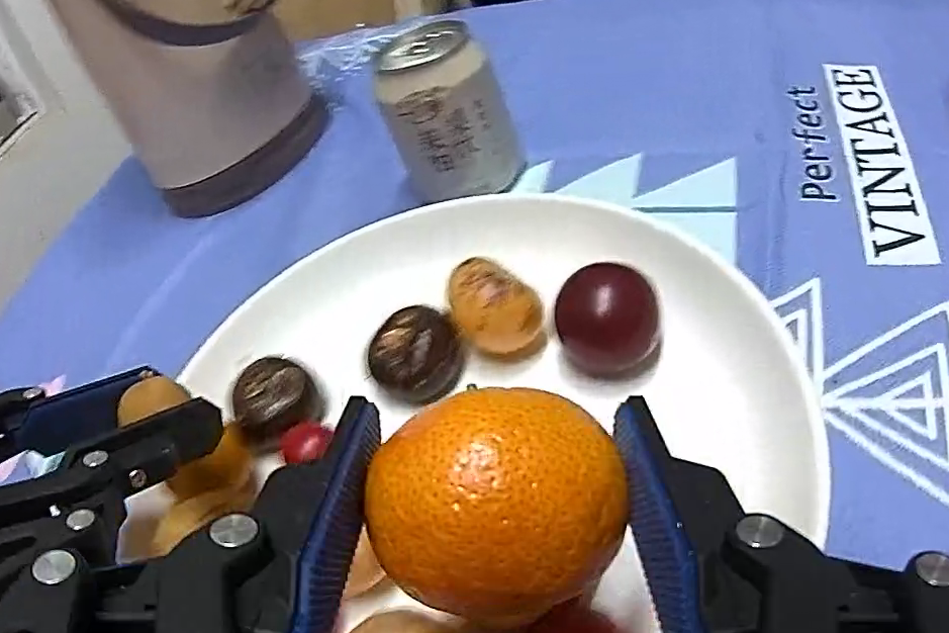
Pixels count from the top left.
Does moving the white plate near (767,403) to the image centre require increasing its x-coordinate?
no
Would the white plate near (767,403) be on the left or right hand side of a person facing the camera head-on?
left
